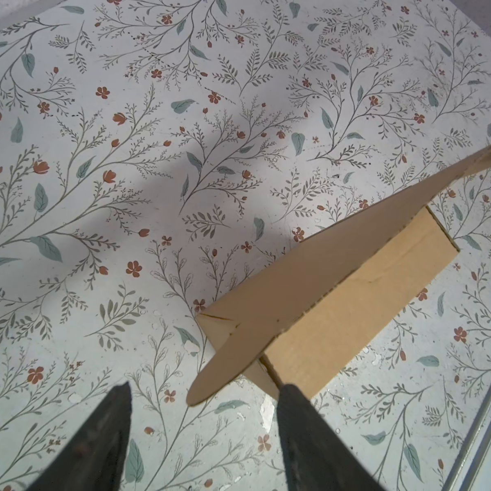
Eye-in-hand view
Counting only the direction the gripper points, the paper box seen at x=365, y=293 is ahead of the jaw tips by 2.7 inches.
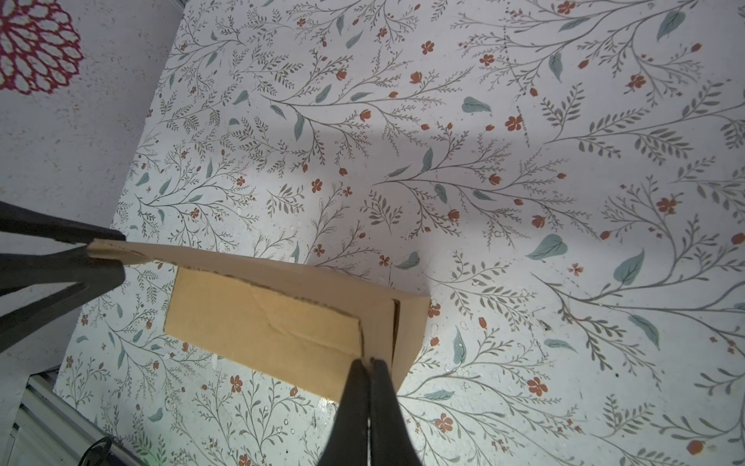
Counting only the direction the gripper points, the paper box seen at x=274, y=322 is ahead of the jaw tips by 1.9 inches.
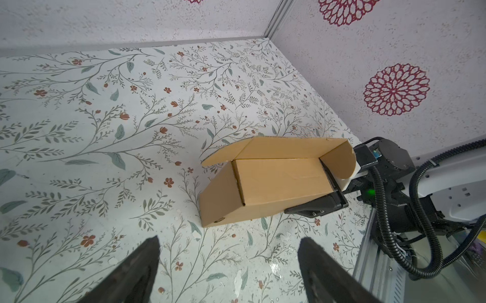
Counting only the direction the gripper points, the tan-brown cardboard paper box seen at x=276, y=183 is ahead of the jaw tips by 3.8 inches.
